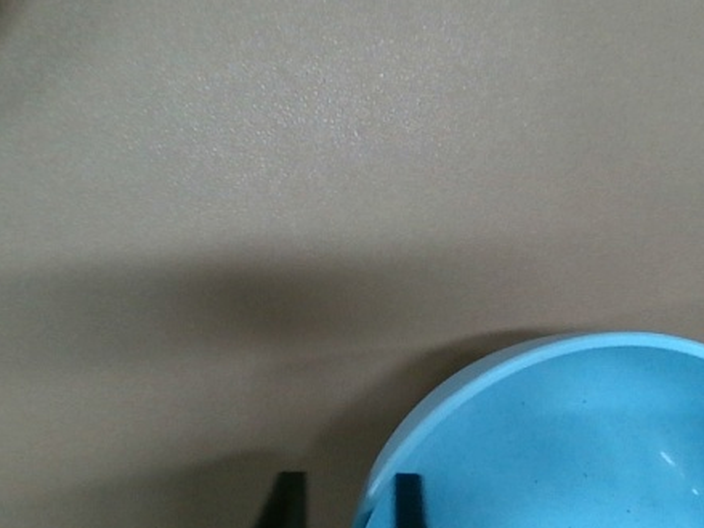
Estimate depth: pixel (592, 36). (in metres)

0.185 m

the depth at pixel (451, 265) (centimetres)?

18.8 cm

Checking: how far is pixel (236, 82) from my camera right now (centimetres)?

17.7 cm

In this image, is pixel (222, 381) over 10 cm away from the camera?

yep

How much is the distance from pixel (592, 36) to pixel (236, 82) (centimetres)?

10.7 cm

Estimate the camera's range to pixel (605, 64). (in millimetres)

186 mm

